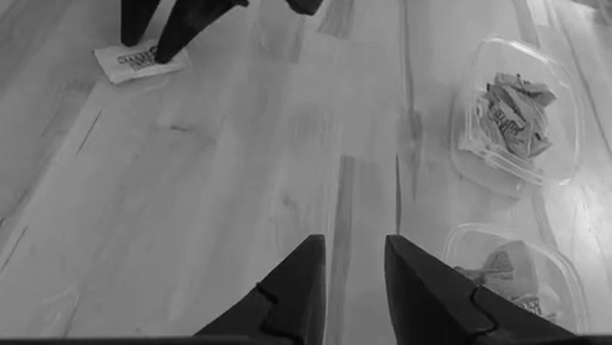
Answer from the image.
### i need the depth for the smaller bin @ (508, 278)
about 0.216 m

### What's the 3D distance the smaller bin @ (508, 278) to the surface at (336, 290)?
about 0.098 m

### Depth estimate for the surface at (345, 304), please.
about 0.239 m

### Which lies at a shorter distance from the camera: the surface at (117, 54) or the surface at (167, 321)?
the surface at (167, 321)

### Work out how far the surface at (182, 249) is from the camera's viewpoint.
about 0.235 m

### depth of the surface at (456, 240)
about 0.220 m

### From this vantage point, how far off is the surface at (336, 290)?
about 0.242 m

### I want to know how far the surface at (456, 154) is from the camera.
about 0.324 m

